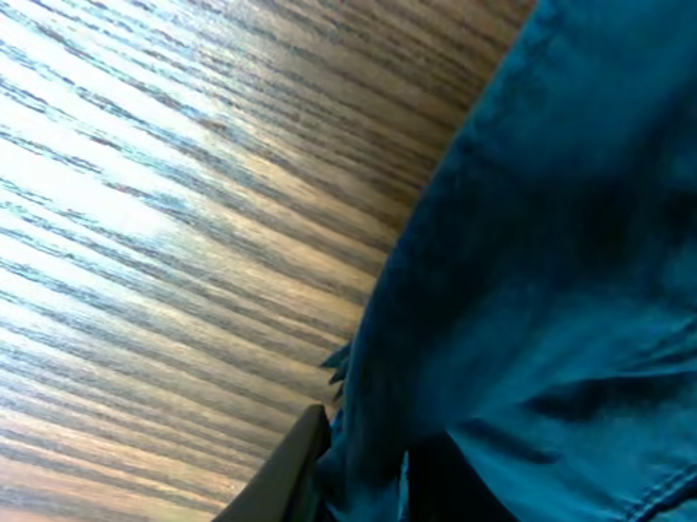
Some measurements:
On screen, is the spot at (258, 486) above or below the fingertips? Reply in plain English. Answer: In the photo, the spot at (258, 486) is below the fingertips.
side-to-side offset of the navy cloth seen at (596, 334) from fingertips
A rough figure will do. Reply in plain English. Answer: It's 5 cm to the right.
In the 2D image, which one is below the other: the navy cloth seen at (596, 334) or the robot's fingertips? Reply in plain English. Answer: In the 2D image, the robot's fingertips are below the navy cloth seen at (596, 334).
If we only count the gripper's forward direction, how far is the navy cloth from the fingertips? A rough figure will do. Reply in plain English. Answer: Something like 1 cm.
